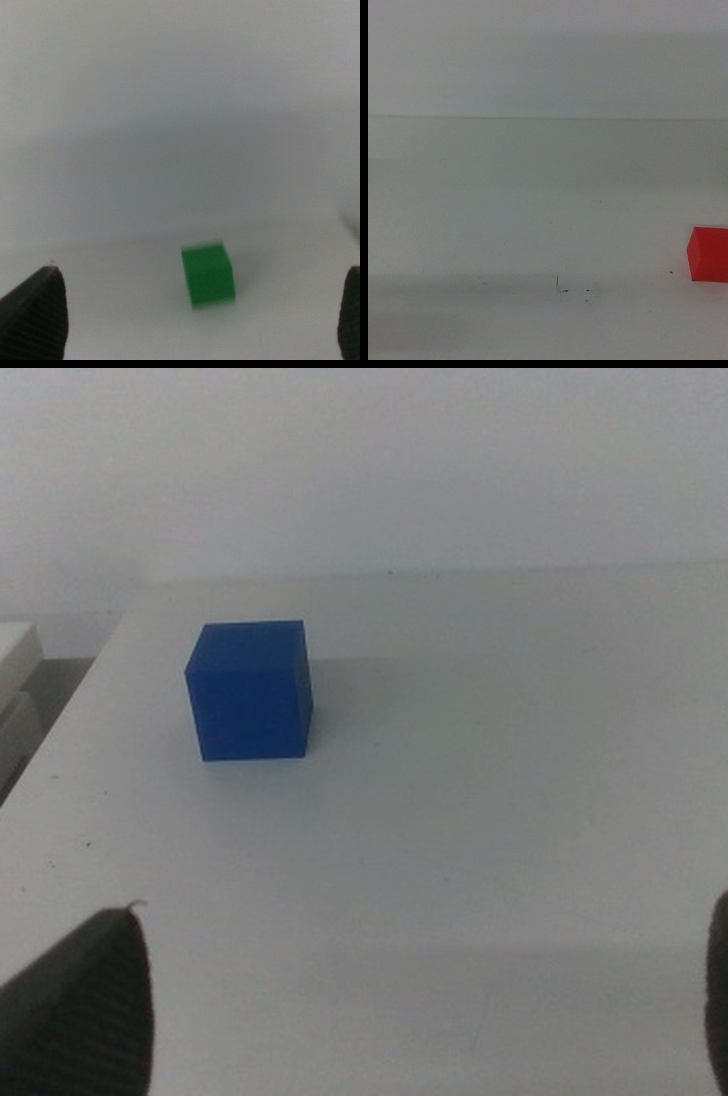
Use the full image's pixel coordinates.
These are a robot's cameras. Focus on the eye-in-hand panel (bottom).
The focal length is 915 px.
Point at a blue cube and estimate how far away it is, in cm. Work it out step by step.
Location: (249, 690)
Edges: (245, 624), (251, 759)
Size in the image = sqrt((251 - 245)**2 + (759 - 624)**2) = 135 px
Real size ~ 6.6 cm
Depth = focal length * real size / size in the image = 915 * 6.6 / 135 = 44.7 cm
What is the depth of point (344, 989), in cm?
31.5
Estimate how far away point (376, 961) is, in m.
0.325
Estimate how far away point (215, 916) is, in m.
0.349
